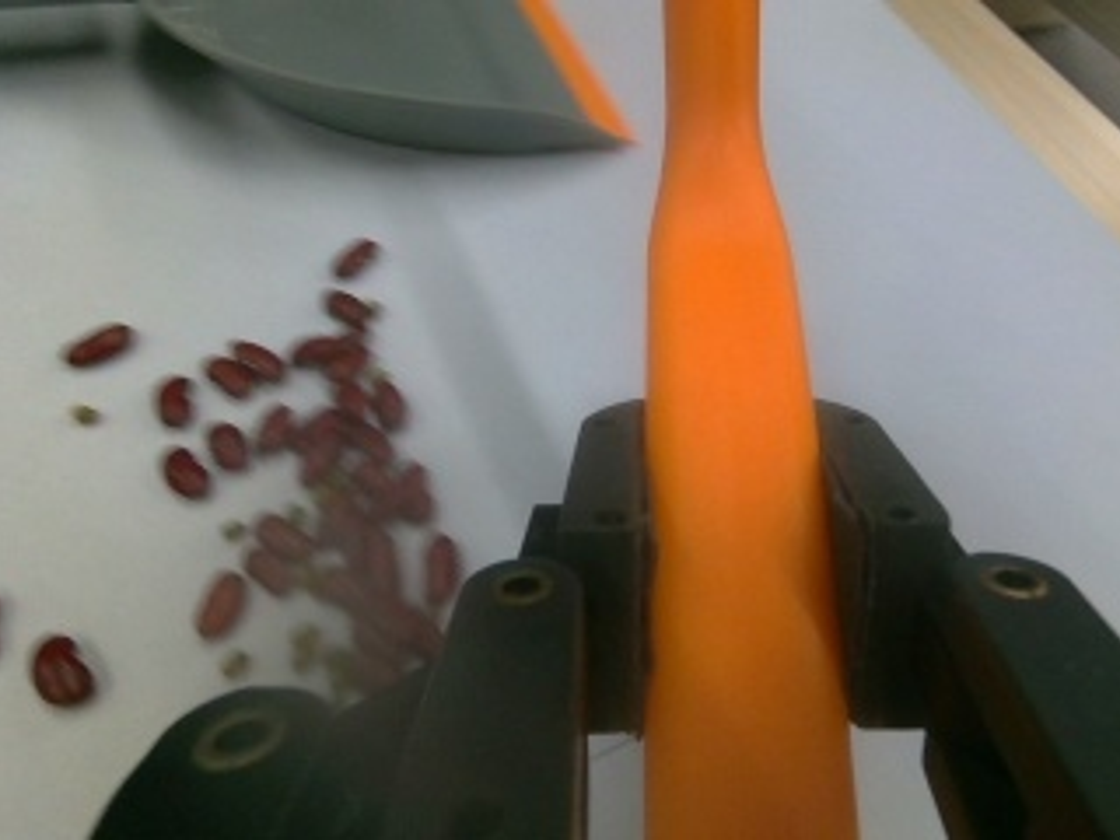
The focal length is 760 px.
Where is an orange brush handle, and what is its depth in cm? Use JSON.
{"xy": [747, 712], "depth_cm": 7.5}
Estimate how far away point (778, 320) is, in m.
0.093
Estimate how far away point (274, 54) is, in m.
0.275
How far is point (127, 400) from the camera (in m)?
0.192
